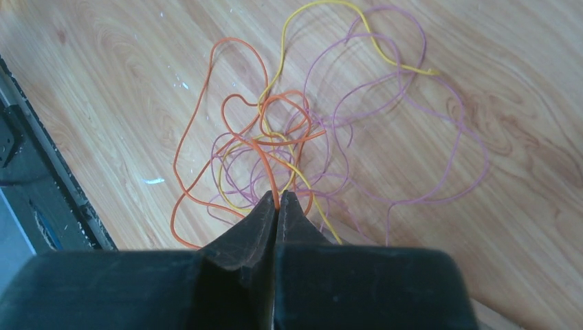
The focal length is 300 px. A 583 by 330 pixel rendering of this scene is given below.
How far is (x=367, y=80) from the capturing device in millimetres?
200

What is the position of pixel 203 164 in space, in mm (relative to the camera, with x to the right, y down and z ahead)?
(-78, 1, 273)

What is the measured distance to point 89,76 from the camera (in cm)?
32.9

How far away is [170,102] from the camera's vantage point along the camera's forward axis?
281 mm

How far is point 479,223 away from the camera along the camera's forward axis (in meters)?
0.18

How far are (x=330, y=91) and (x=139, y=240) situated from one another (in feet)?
0.88

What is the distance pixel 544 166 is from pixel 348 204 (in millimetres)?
117

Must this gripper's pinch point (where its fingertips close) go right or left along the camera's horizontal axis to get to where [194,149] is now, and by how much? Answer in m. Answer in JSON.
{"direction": "left", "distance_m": 0.082}

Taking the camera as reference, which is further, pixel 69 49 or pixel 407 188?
pixel 69 49

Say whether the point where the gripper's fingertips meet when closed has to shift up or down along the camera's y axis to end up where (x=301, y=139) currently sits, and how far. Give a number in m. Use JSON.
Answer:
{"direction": "up", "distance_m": 0.036}

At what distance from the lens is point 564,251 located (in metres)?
0.17

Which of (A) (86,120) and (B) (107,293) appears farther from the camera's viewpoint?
(A) (86,120)

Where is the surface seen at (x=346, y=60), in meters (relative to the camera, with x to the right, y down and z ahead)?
(0.040, -0.071, 0.205)

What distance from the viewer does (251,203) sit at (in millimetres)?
255

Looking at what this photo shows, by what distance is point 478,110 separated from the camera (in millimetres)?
175

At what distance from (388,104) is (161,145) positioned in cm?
21.8

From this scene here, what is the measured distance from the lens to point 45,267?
0.107 ft

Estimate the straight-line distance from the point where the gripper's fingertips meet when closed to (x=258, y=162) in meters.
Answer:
0.10

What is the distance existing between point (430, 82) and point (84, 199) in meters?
0.41

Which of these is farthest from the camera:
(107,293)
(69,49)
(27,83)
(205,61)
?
(27,83)

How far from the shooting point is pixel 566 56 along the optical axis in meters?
0.15

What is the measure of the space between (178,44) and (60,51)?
189 millimetres

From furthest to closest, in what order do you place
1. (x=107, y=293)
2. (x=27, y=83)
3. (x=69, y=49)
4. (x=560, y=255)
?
1. (x=27, y=83)
2. (x=69, y=49)
3. (x=560, y=255)
4. (x=107, y=293)

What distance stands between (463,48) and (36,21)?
0.47 meters

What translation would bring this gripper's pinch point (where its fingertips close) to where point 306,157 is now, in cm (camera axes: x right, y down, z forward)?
(2.0, -2.2, 7.8)

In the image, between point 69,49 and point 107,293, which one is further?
point 69,49

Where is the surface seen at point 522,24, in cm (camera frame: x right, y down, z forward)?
(12.9, -7.6, 16.1)
